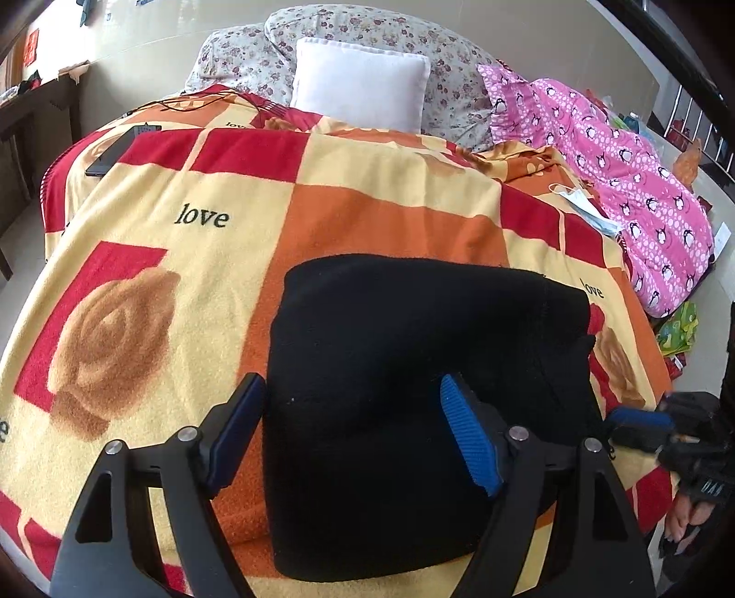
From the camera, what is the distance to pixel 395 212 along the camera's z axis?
26.5 centimetres

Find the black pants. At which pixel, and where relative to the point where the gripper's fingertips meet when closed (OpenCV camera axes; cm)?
(413, 368), offset (2.8, -0.4, -0.7)

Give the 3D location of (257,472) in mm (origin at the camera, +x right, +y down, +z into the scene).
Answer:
(-46, 83, 113)

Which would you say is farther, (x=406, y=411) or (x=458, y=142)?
(x=458, y=142)

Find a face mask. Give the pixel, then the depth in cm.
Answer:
(584, 207), 43.3 cm

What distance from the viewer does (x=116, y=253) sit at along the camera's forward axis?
177mm

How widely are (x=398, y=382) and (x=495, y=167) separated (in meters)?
0.705

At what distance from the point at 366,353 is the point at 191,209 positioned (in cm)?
21.0

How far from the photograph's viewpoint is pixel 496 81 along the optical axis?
2.066ft

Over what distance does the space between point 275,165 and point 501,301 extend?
23.7 cm

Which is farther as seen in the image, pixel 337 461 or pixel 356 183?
pixel 356 183

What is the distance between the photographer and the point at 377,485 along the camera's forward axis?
10.0 cm

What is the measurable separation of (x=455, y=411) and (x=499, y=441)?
30mm

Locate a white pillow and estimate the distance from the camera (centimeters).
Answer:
[362, 83], 59.5 centimeters

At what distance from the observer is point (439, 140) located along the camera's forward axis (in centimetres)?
60.6

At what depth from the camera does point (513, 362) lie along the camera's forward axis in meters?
0.132

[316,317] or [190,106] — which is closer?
[316,317]

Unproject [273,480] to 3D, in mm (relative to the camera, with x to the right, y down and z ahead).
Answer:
(-35, 78, 101)

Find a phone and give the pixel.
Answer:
(110,153)

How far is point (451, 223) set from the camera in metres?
0.272

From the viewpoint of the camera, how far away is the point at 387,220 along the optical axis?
25.9 centimetres
